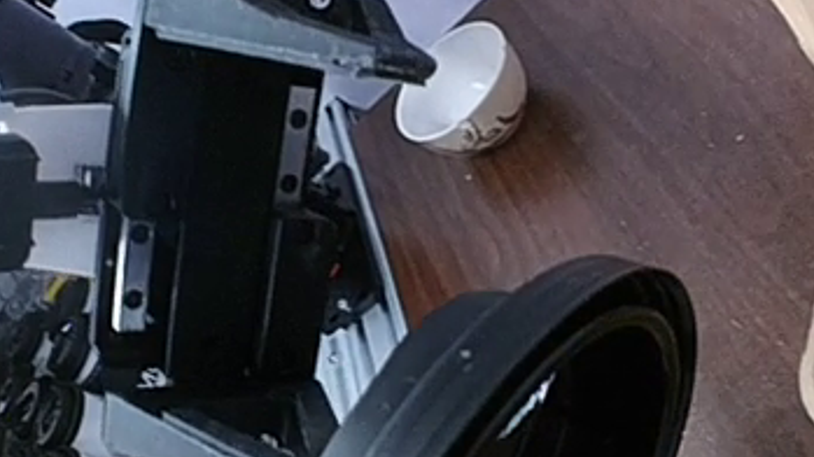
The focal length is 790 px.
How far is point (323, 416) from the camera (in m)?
0.210
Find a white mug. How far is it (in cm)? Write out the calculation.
Position in the image: (467, 106)
Endpoints: (430, 149), (508, 41)
Span in pixels = √((508 - 430)² + (149 - 41)²) = 133 px
Physical span ≈ 10.5 cm
Depth = focal length · physical span / span in pixels = 790 · 10.5 / 133 = 62.4 cm
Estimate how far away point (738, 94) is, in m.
0.478
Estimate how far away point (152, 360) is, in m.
0.232
